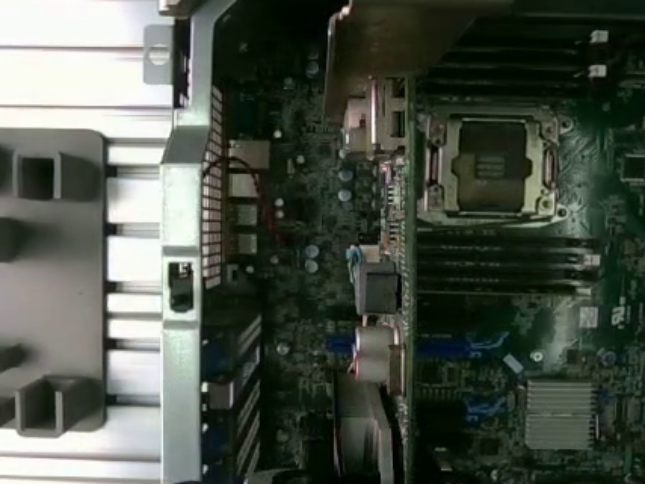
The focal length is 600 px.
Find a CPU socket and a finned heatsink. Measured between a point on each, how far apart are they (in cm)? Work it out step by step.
CPU socket: at (505, 164), depth: about 37.5 cm
Finned heatsink: at (558, 415), depth: about 38.2 cm
Gap across the image: about 16.5 cm
Depth gap = 38.2 - 37.5 = 0.7 cm
Total distance = sqrt(gap across the image^2 + depth gap^2) = sqrt(16.5^2 + 0.7^2) = 16.5 cm
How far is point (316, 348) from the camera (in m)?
0.39
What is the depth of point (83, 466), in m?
0.42
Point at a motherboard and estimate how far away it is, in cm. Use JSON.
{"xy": [604, 289], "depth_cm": 38.2}
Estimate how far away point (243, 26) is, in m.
0.29
